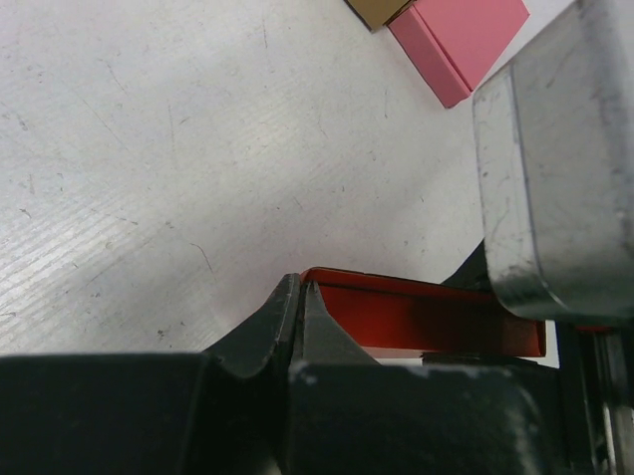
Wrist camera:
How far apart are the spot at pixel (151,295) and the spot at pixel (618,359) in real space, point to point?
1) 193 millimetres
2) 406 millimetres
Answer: 1) 193 millimetres
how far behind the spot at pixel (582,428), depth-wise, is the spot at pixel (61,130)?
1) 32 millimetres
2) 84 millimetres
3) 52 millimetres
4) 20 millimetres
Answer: 2) 84 millimetres
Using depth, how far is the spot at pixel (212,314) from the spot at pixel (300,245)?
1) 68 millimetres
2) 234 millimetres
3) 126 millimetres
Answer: 1) 68 millimetres
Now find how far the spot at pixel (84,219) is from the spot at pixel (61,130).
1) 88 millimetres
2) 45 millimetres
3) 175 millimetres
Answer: 2) 45 millimetres
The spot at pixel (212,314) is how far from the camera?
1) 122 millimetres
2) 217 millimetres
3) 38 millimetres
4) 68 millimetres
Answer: 2) 217 millimetres
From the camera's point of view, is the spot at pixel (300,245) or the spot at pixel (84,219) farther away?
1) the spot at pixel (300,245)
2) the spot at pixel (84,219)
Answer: 1) the spot at pixel (300,245)
